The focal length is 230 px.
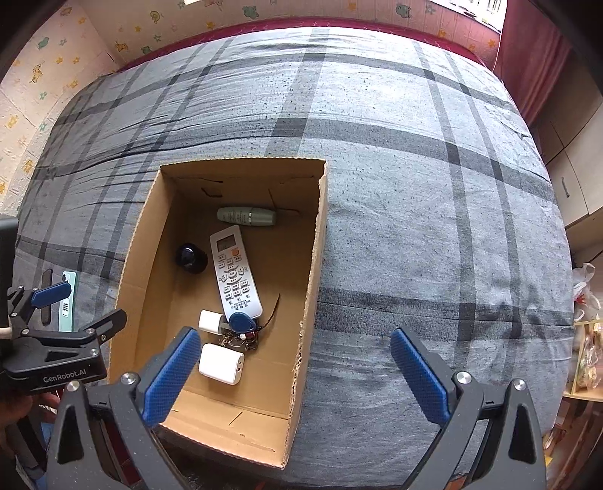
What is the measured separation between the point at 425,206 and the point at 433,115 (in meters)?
0.25

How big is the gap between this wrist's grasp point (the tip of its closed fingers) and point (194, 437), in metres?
0.17

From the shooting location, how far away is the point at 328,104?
37.9cm

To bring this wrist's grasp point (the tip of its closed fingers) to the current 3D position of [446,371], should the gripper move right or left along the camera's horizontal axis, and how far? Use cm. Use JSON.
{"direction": "right", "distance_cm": 6.1}

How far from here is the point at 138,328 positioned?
9.28 inches

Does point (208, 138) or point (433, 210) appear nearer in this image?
point (433, 210)

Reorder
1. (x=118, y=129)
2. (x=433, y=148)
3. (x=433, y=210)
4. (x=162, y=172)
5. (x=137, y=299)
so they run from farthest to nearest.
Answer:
1. (x=118, y=129)
2. (x=433, y=148)
3. (x=433, y=210)
4. (x=162, y=172)
5. (x=137, y=299)

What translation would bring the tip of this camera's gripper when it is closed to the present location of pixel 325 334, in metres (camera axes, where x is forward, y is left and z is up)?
(0.150, -0.034, -0.055)

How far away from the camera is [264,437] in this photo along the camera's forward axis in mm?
192

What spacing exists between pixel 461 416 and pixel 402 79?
2.067 ft

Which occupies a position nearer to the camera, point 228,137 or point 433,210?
point 433,210

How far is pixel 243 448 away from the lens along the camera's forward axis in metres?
0.16

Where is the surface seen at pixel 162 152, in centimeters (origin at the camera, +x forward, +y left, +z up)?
(40.6, 29.7, 24.1)

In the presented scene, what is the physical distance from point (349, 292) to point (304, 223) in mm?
113

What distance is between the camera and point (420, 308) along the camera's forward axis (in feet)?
0.90

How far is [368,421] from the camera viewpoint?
0.786ft

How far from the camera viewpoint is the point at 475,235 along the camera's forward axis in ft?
0.94

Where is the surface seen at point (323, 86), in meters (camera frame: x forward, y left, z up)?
(0.396, -0.056, 0.379)

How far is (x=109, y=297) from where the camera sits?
0.32 m

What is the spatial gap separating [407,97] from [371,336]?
0.49 meters

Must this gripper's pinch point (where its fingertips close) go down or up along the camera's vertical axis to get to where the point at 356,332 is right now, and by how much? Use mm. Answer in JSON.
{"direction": "down", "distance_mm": 53}

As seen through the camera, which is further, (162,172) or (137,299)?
(162,172)

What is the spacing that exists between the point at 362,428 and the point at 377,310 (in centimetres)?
16.3

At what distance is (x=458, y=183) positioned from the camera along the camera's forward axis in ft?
1.03

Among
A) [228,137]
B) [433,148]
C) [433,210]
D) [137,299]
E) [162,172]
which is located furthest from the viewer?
[228,137]

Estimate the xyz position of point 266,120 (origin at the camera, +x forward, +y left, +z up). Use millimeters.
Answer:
(381, 59, 269)

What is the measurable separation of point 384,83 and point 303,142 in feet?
0.93
